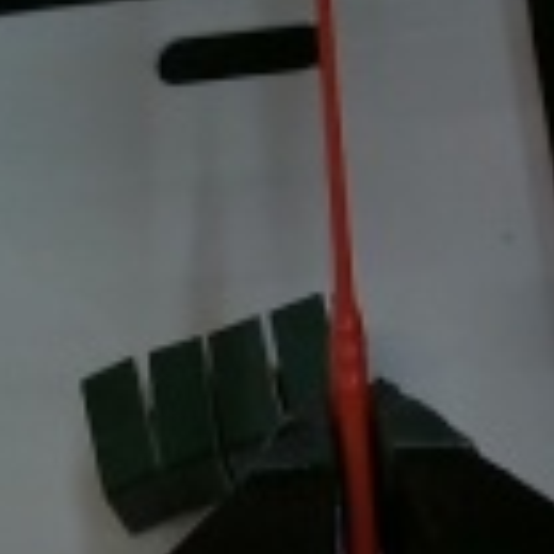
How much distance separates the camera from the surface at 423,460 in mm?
107mm
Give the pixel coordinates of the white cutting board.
135,189
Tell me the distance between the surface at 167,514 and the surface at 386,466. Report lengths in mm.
224mm
